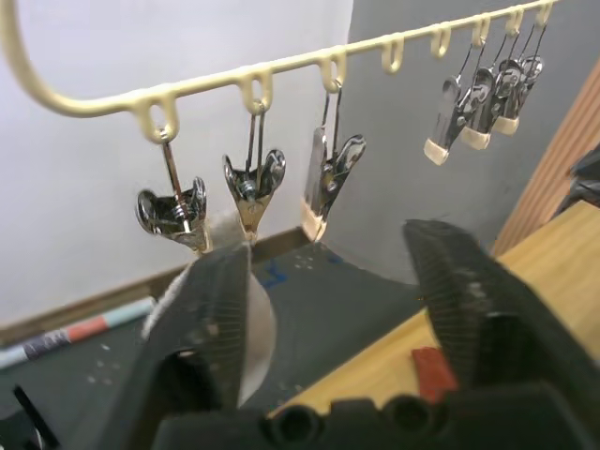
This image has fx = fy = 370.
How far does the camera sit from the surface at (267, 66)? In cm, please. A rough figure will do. 12
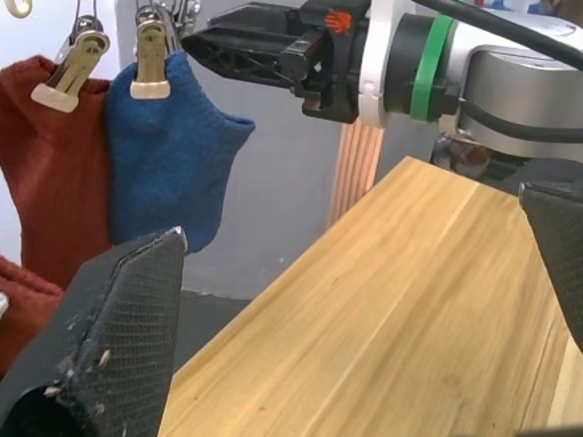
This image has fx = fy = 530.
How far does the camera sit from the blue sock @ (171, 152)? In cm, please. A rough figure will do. 29
